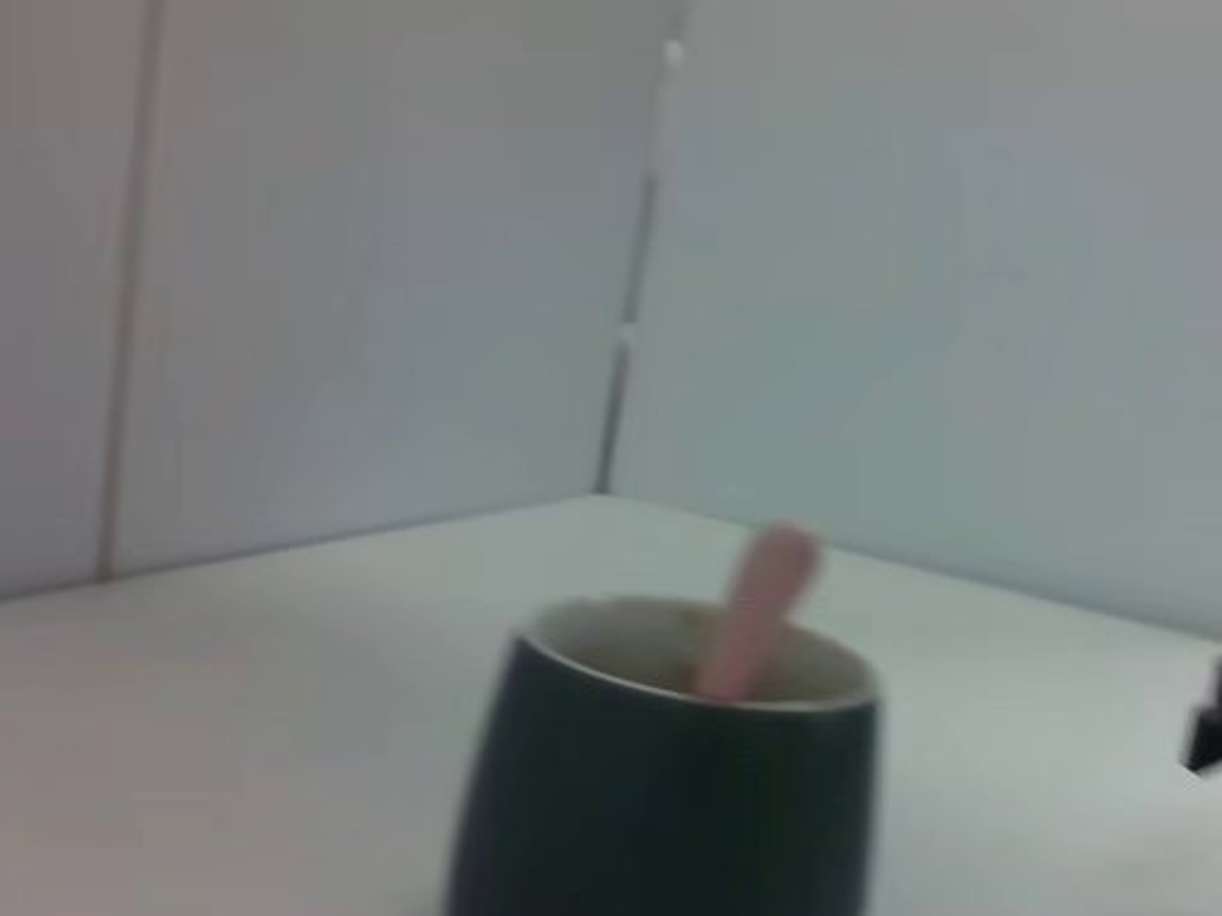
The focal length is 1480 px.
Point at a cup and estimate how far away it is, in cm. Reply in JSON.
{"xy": [659, 871], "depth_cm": 28.7}
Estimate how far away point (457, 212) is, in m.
0.739
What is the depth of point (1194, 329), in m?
0.795
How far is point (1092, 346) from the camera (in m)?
0.816
